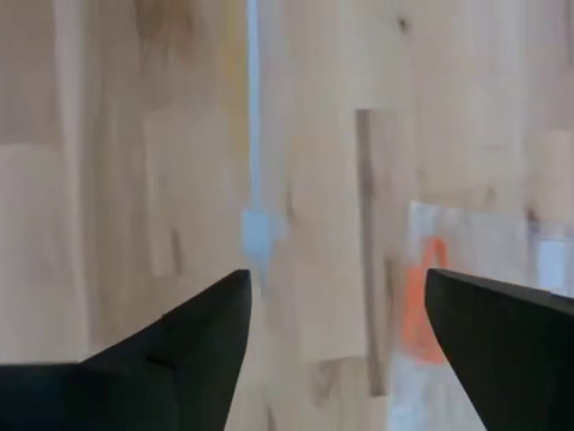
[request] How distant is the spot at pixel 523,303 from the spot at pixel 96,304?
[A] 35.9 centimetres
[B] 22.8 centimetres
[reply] [B] 22.8 centimetres
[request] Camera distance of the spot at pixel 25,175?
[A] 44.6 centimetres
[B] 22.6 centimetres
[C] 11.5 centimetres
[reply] [B] 22.6 centimetres
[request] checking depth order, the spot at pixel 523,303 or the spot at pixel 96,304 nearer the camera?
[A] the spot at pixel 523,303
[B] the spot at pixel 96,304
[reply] [A] the spot at pixel 523,303
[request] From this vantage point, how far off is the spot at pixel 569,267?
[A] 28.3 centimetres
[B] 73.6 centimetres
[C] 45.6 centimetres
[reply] [A] 28.3 centimetres
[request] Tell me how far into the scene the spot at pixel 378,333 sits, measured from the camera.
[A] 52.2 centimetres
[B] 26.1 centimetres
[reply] [B] 26.1 centimetres
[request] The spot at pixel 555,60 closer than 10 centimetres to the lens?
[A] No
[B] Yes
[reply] [A] No
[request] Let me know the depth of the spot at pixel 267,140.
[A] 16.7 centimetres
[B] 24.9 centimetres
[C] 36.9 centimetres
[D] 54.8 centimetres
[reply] [B] 24.9 centimetres
